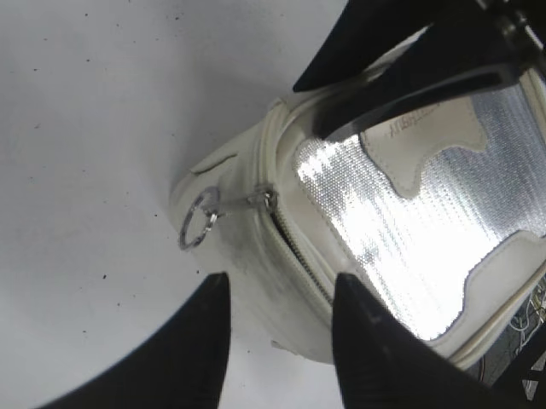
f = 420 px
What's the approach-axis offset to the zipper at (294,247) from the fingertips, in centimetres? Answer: 4.5 cm along the approach axis.
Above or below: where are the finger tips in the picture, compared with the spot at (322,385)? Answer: In the picture, the finger tips are above the spot at (322,385).
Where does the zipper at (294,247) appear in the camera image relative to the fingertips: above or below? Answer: The zipper at (294,247) appears above the fingertips in the camera image.
